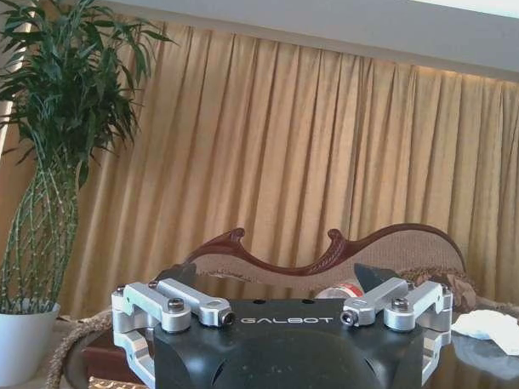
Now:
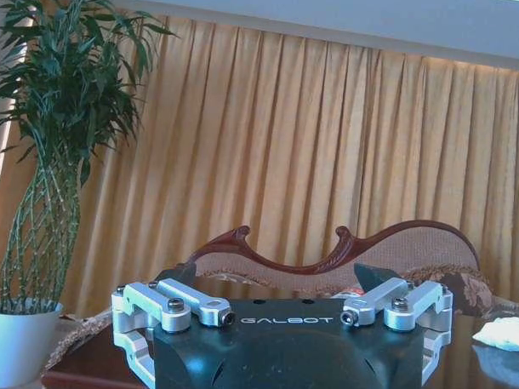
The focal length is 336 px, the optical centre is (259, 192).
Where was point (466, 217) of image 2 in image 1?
[454, 221]
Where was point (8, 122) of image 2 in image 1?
[8, 125]
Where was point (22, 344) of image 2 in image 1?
[20, 343]
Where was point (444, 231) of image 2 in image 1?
[432, 234]
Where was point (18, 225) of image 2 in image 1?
[17, 226]
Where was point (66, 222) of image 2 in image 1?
[65, 223]
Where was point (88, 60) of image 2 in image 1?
[87, 66]
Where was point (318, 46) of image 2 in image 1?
[312, 54]
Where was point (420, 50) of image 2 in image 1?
[410, 59]
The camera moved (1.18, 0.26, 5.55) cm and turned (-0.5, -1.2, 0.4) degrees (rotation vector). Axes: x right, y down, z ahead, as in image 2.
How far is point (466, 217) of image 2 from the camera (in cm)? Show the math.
Same point in image 1: (454, 221)
Lens distortion: small
Corrected for the turn = (454, 221) rotated by (0.5, 1.2, -0.4) degrees = (464, 217)
Parallax in x = 464 - 466 = -2 px, too small to triangulate
Depth: about 247.3 cm
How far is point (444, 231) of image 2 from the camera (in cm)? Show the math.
Same point in image 1: (432, 234)
Lens distortion: small
Corrected for the turn = (432, 234) rotated by (0.5, 1.2, -0.4) degrees = (441, 230)
Parallax in x = 441 - 444 = -3 px, too small to triangulate
Depth: about 188.8 cm
